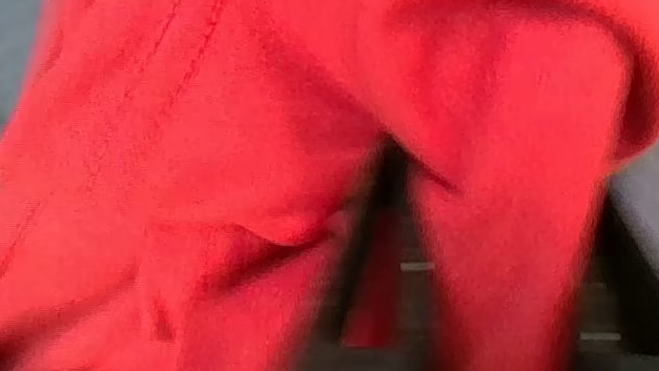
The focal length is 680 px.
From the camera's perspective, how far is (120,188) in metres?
0.20

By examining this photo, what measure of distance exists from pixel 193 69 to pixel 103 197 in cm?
4.6

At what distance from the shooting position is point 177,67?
0.605 ft

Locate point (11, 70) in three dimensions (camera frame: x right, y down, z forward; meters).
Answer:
(-0.095, -0.035, 0.217)

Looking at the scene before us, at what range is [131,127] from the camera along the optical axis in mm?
190

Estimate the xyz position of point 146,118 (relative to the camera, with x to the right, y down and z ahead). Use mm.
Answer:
(-48, -18, 189)

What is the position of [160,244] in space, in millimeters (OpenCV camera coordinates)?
(-47, 16, 198)

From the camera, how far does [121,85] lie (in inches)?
7.41

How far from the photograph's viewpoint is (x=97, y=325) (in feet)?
0.70

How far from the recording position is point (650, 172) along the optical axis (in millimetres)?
210

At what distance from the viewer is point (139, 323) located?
8.20 inches

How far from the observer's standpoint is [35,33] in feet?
0.70

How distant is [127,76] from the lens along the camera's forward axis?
0.616 feet
